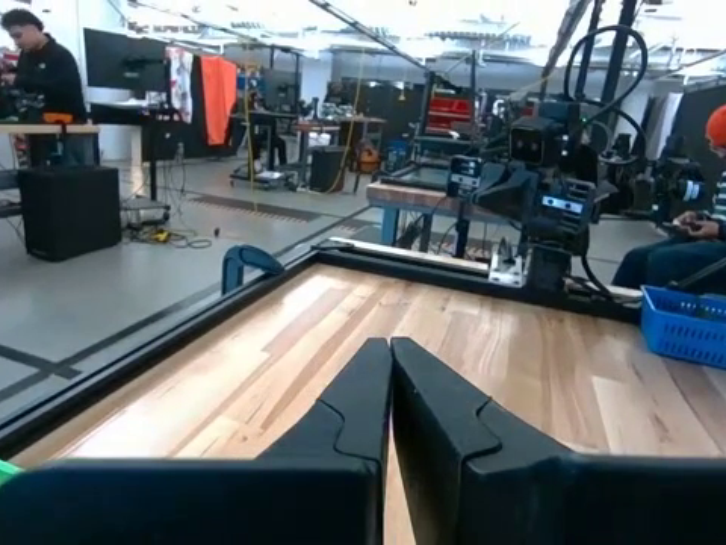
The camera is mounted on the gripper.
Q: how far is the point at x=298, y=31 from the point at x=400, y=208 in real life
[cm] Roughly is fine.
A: 391
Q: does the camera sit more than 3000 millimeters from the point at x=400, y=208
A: No
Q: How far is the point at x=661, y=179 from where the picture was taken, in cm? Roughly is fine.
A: 148
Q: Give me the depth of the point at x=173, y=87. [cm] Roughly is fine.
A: 435
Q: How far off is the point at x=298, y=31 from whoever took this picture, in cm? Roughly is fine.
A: 497
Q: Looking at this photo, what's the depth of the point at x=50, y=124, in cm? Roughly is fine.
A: 314
